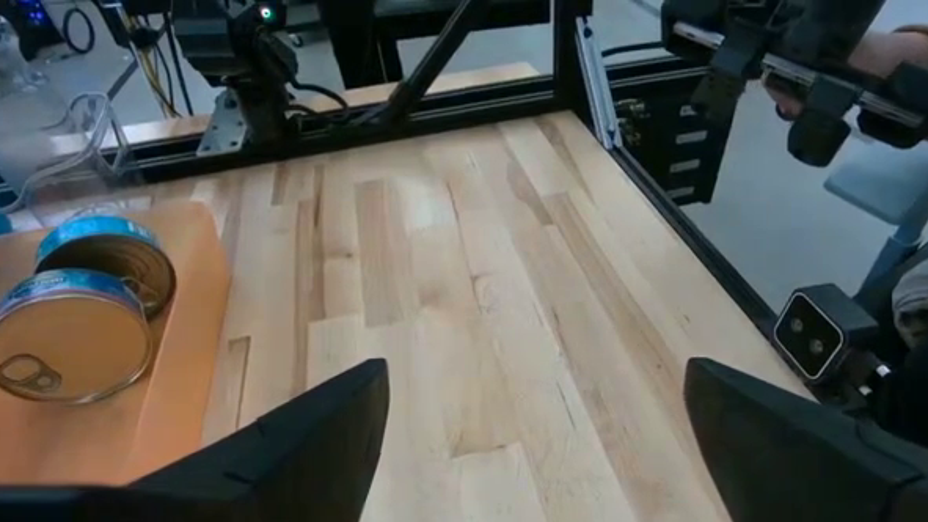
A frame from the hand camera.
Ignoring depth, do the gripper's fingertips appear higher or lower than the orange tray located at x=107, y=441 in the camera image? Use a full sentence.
The gripper's fingertips are higher in the camera image.
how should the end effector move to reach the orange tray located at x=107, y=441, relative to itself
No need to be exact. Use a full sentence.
Reaching the orange tray located at x=107, y=441 means the fingers travel 263 millimetres left, 150 millimetres down and 176 millimetres forward.
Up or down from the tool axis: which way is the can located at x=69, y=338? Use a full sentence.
In the gripper's own frame, the vertical direction toward the can located at x=69, y=338 is down.
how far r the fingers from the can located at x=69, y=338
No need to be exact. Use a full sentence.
Measured at the fingertips, my distance to the can located at x=69, y=338 is 356 millimetres.
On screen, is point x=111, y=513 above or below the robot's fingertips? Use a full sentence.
Point x=111, y=513 appears below the robot's fingertips in the frame.
